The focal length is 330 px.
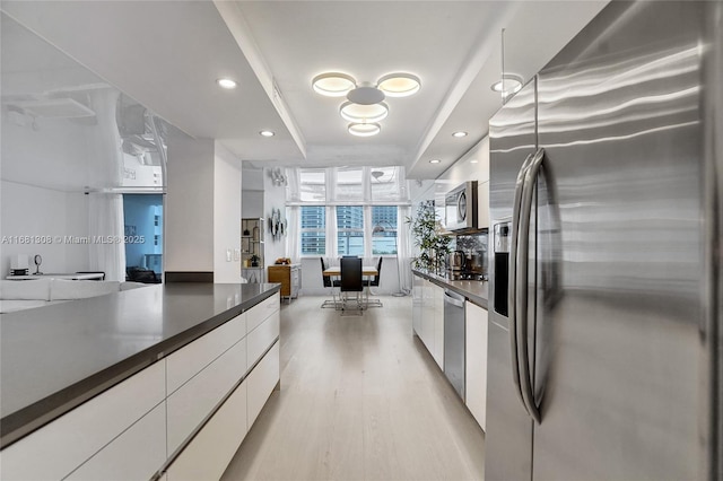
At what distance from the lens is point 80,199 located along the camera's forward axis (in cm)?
706

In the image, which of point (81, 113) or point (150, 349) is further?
point (81, 113)

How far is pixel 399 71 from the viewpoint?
244cm

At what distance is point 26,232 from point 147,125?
4182 millimetres

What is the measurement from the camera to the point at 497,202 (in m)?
1.29

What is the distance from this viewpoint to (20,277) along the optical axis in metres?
5.60

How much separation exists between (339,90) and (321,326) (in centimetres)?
358

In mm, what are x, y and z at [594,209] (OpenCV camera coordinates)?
(515, -69, 727)

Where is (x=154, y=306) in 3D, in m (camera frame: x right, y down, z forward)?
(-1.11, 0.35, 1.76)

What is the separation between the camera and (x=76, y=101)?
338 centimetres

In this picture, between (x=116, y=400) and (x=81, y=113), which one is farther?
(x=81, y=113)

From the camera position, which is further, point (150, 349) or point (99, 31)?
point (99, 31)

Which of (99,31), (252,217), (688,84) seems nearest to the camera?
(688,84)

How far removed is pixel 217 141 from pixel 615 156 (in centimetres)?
311

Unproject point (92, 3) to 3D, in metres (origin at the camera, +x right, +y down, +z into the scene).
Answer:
(-1.07, -0.94, 1.30)

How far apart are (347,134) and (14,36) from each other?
2807 mm

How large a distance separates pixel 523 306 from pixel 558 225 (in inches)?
9.7

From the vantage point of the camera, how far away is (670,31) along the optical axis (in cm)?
55

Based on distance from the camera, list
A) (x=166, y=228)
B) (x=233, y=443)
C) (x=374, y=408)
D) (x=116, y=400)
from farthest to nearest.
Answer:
(x=166, y=228) → (x=374, y=408) → (x=233, y=443) → (x=116, y=400)

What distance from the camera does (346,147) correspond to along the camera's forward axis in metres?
4.86

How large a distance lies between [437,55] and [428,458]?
8.35 ft

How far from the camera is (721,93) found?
474mm

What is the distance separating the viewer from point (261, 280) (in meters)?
6.85
